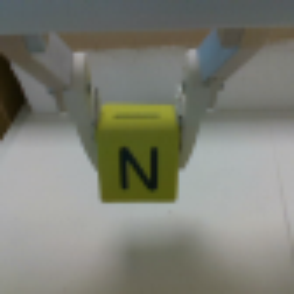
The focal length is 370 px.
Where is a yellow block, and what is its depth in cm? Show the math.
Position in the image: (138, 145)
Opposite edges: (99, 154), (176, 154)
Span in pixels = 176 - 99 = 77 px
Actual span ~ 4.0 cm
Depth = focal length * actual span / span in pixels = 370 * 4.0 / 77 = 19.2 cm
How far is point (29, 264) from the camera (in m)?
0.212
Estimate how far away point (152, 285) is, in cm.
19.5
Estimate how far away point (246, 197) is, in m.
0.234
